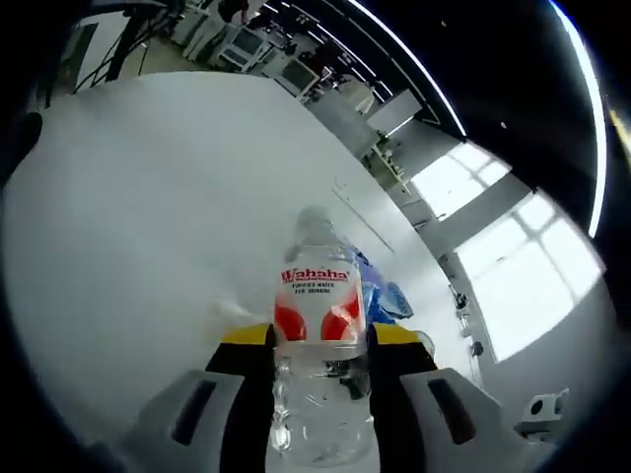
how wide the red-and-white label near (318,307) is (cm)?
4.4

